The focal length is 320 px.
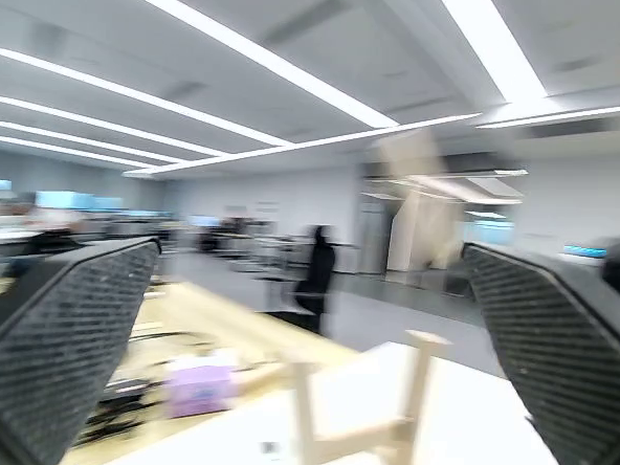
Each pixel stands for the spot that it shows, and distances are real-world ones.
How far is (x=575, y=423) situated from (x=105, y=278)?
92mm

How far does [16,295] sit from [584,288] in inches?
3.88

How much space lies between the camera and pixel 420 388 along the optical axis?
350 millimetres

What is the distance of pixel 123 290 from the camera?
0.074 metres

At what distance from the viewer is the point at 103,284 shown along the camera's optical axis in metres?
0.067

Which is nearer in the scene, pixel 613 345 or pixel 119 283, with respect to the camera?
pixel 613 345

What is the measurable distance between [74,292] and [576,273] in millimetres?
94

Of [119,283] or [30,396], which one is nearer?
[30,396]

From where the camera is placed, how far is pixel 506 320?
70 mm

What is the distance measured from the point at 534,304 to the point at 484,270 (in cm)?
1.9

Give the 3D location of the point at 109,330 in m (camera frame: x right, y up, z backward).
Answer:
(-0.044, -0.021, -0.069)

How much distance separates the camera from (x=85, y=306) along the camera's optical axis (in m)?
0.062

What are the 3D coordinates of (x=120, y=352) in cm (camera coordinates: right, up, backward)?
(-4.4, -2.8, -7.4)

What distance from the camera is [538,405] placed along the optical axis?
2.32 inches

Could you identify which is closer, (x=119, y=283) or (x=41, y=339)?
(x=41, y=339)

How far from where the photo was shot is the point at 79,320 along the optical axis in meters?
0.061

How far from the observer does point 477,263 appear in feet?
0.273

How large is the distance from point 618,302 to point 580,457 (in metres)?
0.026

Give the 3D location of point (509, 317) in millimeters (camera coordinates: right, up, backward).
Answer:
(44, -19, -69)

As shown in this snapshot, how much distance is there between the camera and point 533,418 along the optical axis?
61 mm
